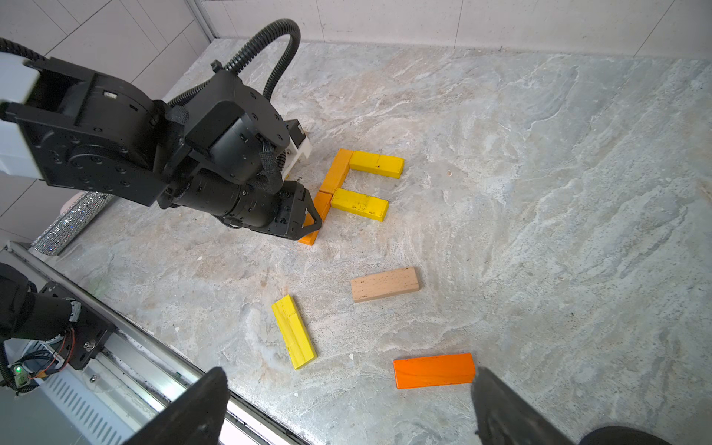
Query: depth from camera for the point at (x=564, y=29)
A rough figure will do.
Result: 459 mm.
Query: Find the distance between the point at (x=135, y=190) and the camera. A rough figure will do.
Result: 212 mm.
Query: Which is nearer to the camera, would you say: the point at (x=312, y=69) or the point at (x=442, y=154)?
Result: The point at (x=442, y=154).
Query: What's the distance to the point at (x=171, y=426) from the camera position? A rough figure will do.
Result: 67 mm.
